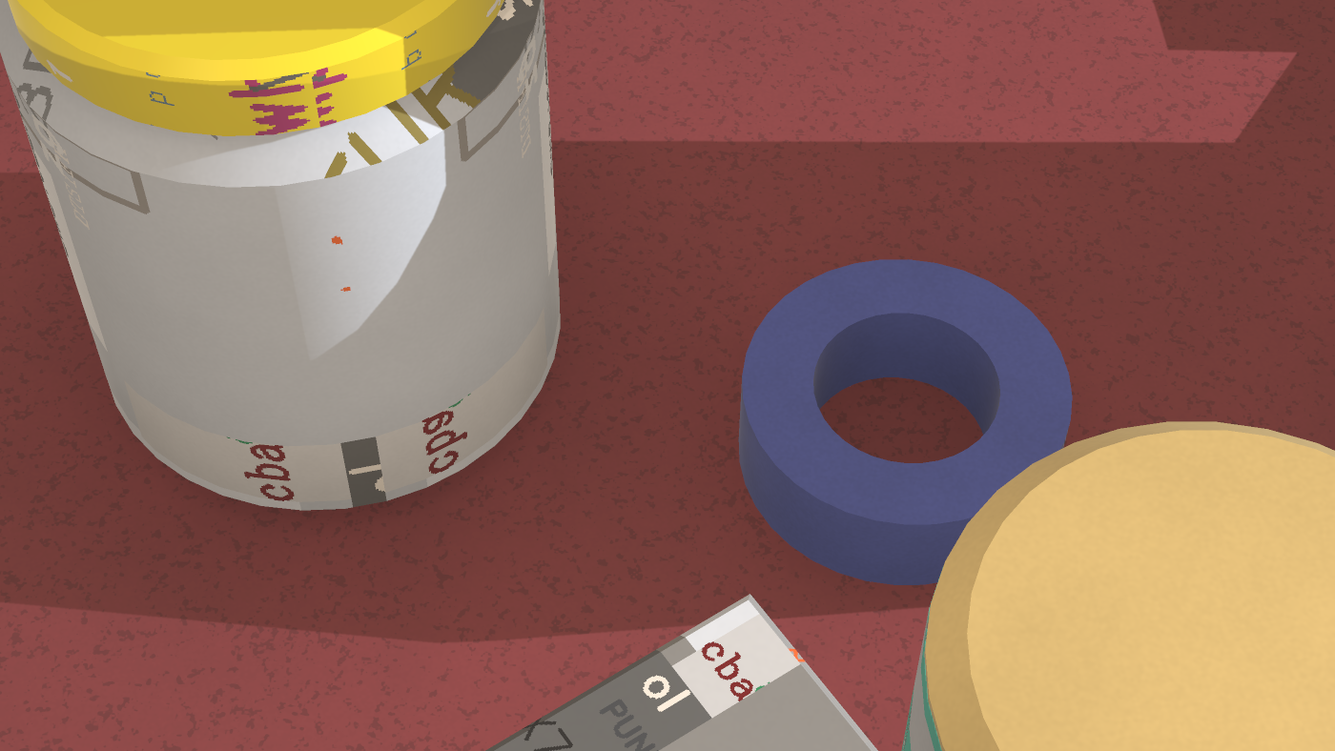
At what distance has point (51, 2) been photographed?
12.26 inches

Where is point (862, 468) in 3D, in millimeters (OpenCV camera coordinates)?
(32, 15, 375)

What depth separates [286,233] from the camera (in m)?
0.327

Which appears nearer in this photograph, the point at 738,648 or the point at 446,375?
the point at 738,648

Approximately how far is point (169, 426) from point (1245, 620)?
0.658ft

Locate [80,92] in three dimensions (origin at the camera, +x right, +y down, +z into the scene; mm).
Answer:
(-83, -40, 318)

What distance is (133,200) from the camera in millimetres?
326

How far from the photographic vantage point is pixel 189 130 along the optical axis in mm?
314

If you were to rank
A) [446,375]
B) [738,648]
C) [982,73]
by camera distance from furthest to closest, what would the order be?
1. [982,73]
2. [446,375]
3. [738,648]

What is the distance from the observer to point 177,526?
390 mm

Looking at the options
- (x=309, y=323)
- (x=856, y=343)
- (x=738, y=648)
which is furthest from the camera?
(x=856, y=343)

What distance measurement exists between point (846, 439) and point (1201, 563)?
16.1 cm

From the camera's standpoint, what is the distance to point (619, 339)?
1.361ft

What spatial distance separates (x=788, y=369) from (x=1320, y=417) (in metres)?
0.099

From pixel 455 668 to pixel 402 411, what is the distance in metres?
0.044

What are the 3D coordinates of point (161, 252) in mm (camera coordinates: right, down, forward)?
(-75, -18, 334)

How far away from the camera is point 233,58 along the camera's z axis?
305 millimetres

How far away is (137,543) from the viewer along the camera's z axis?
15.27 inches

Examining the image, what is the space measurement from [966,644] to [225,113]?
13.5 cm

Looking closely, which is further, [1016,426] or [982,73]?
[982,73]

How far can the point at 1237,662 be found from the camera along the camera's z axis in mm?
236
